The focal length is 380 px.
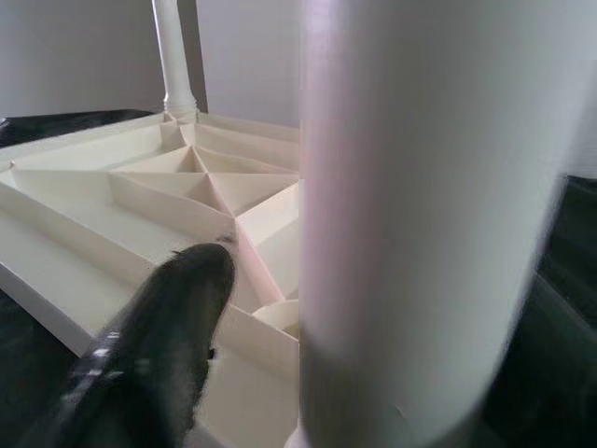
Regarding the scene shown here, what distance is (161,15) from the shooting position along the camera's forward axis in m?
0.482

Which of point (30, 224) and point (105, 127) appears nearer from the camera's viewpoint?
point (30, 224)

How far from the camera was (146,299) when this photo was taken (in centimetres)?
6.7

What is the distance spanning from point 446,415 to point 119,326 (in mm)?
55

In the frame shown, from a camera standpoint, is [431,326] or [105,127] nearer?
[431,326]

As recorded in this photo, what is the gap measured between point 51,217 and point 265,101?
33.9cm

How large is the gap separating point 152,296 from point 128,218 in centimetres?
25.2

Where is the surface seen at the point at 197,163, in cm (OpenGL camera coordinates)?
(-9.8, 5.1, -37.8)

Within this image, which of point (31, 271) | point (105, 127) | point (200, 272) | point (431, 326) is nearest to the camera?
point (431, 326)

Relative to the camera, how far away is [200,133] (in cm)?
46.2

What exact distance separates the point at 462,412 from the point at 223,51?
0.565 meters

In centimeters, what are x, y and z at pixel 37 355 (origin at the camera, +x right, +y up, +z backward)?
(-13.4, -7.3, -19.8)

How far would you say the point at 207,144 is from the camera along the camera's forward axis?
440 millimetres

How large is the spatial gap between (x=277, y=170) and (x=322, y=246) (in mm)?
290

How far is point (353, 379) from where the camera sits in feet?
0.200

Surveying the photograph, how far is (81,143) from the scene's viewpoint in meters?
0.410

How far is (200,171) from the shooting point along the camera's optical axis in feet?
1.204

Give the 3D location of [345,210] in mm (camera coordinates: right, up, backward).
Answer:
(7, 1, -55)

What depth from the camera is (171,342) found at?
0.065 m

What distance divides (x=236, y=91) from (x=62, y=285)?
16.03 inches

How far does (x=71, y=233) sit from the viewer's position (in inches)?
9.77

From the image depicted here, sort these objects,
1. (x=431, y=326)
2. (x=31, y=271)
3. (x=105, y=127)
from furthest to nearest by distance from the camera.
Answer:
1. (x=105, y=127)
2. (x=31, y=271)
3. (x=431, y=326)

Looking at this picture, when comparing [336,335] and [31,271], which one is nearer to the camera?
[336,335]
